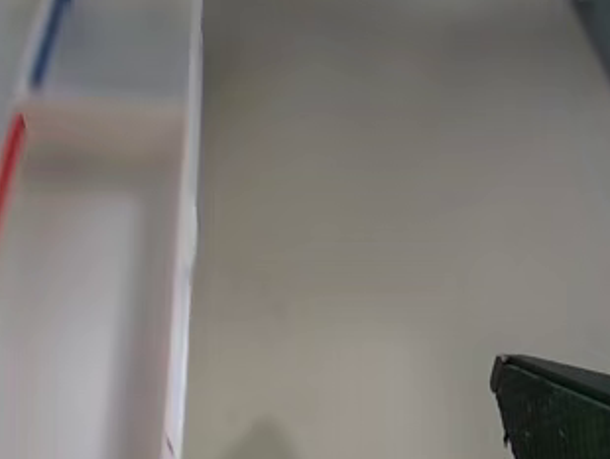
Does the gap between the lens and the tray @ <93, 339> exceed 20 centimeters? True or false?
False
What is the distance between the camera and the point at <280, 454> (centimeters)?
Somewhere near 14.2 centimeters.
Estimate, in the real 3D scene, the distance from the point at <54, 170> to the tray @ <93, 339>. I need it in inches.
I'd say 1.8 inches.
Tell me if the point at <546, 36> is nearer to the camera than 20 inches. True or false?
True
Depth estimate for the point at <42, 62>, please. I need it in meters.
It's about 0.190 meters away.
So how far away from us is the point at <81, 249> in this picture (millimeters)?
It's roughly 162 millimeters from the lens.
